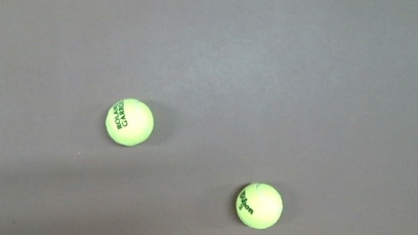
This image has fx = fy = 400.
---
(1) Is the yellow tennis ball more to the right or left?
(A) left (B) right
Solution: (A)
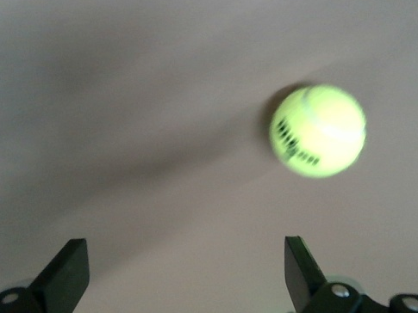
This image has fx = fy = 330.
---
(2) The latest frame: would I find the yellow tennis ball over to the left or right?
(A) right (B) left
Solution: (A)
